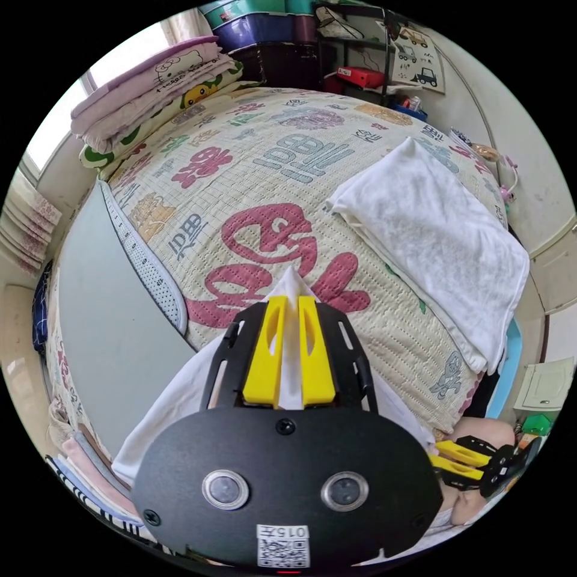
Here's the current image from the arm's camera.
Input: depth check: the spot at pixel (x=436, y=273) beyond the spot at pixel (x=288, y=445)? Reply YES or NO.
Output: YES
Input: Taking depth into account, what's the distance between the spot at pixel (x=288, y=445) and the spot at pixel (x=246, y=280) in millimetres? Just the number.
Output: 221
Input: Compared with the spot at pixel (x=246, y=280), is the spot at pixel (x=209, y=193) closer to the camera? Reply YES or NO.
Output: NO
Input: Tell me the distance from the viewpoint to the spot at pixel (x=247, y=262). Report lengths in millimetres. Just the number.
Output: 248
Input: please estimate depth for the spot at pixel (x=167, y=334)
Report lengths in millimetres. Just the number.
Output: 210
Input: What's the z-distance of the spot at pixel (x=373, y=277) from the camera in millimetres? Just the number.
Output: 223
Input: how far is it the spot at pixel (x=373, y=277) to the spot at pixel (x=167, y=334)
Report lengths in millimetres. Just the number.
Output: 315
